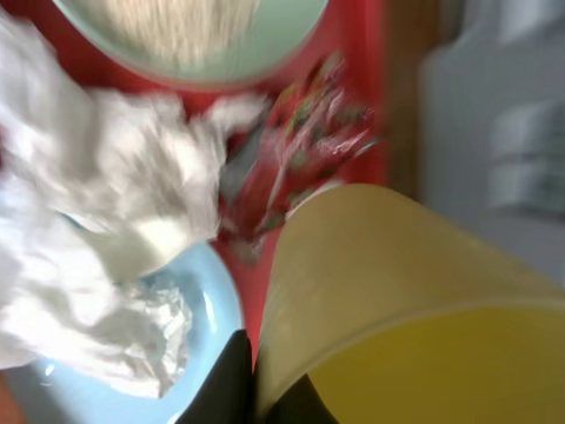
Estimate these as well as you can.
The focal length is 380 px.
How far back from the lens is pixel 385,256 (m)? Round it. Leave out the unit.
0.08
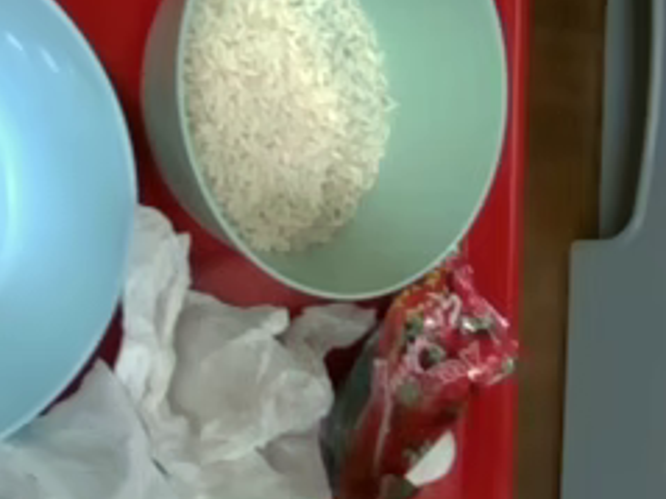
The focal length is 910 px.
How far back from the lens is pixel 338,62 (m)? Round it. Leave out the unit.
0.31
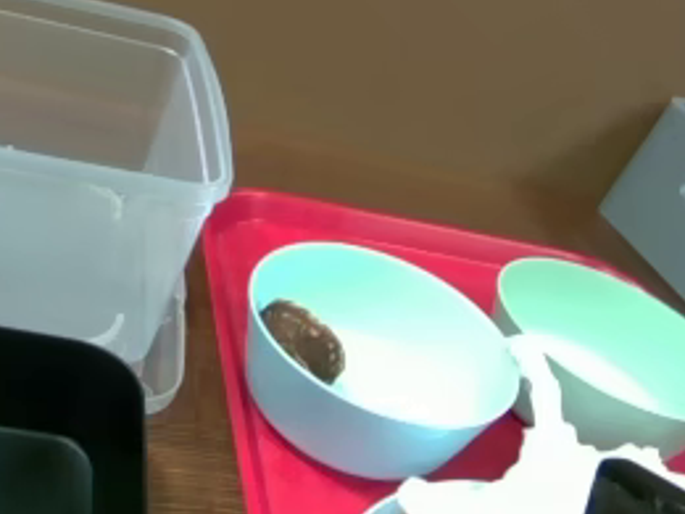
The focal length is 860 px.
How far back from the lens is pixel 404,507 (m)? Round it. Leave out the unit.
0.31
